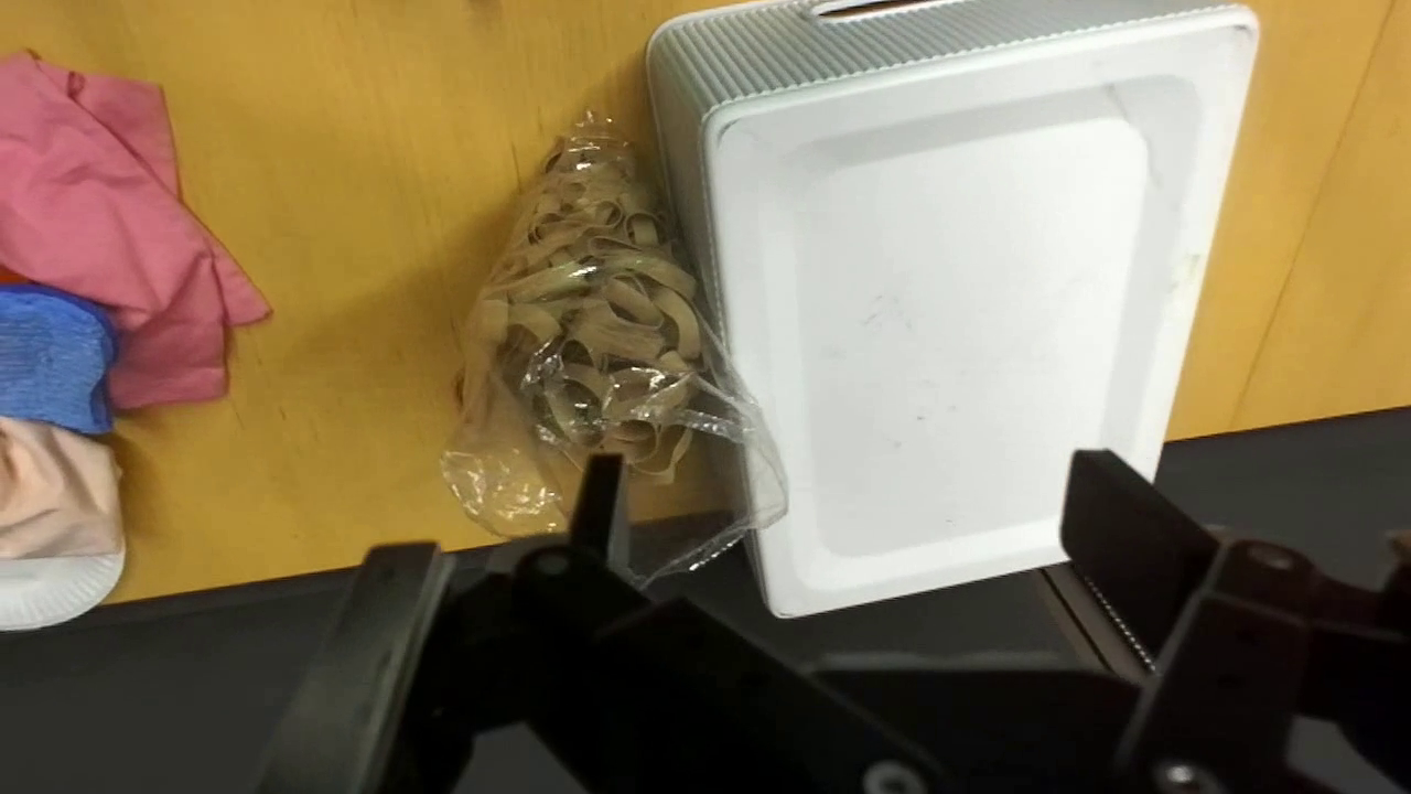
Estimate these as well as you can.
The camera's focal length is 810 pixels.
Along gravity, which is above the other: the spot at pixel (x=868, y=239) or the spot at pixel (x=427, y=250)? The spot at pixel (x=868, y=239)
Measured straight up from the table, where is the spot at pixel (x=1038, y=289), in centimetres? 15.7 cm
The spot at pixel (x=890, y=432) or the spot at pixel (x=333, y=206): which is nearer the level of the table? The spot at pixel (x=333, y=206)
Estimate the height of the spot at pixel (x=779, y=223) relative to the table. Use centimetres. 16.3 cm
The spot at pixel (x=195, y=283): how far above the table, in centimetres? 1.6 cm
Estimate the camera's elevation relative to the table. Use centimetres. 52.9 cm
